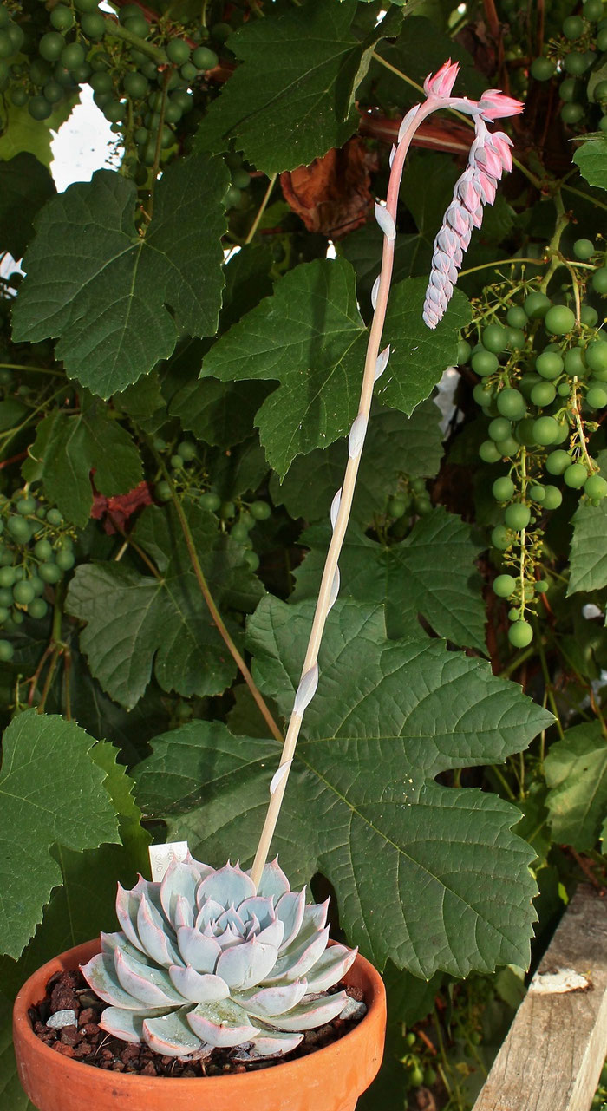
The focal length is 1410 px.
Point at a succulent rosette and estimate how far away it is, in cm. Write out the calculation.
Pixel: (218, 962)
Opposite edges: (82, 969), (351, 962)
Span in the image = √((351 - 82)² + (969 - 962)²) = 269 px
Actual span ≈ 9.4 cm
Depth = focal length × actual span / span in the image = 1410 × 9.4 / 269 = 49.3 cm
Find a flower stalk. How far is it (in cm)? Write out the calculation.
Pixel: (379, 359)
Opposite edges: (251, 876), (457, 64)
Span in the image = √((457 - 251)² + (876 - 64)²) = 838 px
Actual span ≈ 27.7 cm
Depth = focal length × actual span / span in the image = 1410 × 27.7 / 838 = 46.6 cm
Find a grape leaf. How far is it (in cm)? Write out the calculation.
Pixel: (371, 790)
Opposite edges: (251, 650), (531, 917)
Span in the image = √((531 - 251)² + (917 - 650)²) = 387 px
Actual span ≈ 18.4 cm
Depth = focal length × actual span / span in the image = 1410 × 18.4 / 387 = 67.0 cm
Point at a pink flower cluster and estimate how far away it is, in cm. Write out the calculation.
Pixel: (466, 186)
Opposite edges: (434, 325), (488, 90)
Span in the image = √((488 - 434)² + (325 - 90)²) = 241 px
Actual span ≈ 7.6 cm
Depth = focal length × actual span / span in the image = 1410 × 7.6 / 241 = 44.5 cm
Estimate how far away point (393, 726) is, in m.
0.68
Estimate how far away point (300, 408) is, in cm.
70.1
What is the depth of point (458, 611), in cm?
86.5
